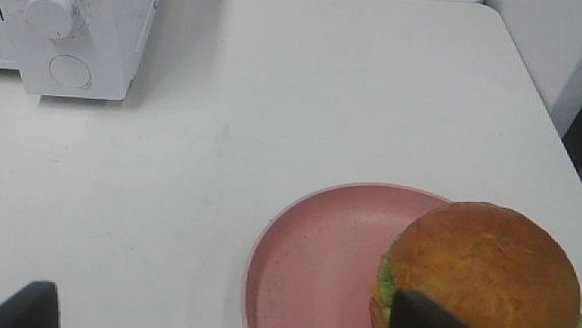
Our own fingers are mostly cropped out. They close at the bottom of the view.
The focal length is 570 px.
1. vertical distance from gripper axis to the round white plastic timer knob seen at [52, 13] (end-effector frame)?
Up: 3.2 cm
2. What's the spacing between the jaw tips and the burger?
~23.6 cm
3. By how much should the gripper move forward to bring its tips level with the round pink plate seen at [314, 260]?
~27.0 cm
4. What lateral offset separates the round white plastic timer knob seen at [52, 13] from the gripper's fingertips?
Left: 12.9 cm
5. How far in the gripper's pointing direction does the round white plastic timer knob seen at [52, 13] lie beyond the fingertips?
~35.6 cm
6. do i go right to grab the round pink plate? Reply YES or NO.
YES
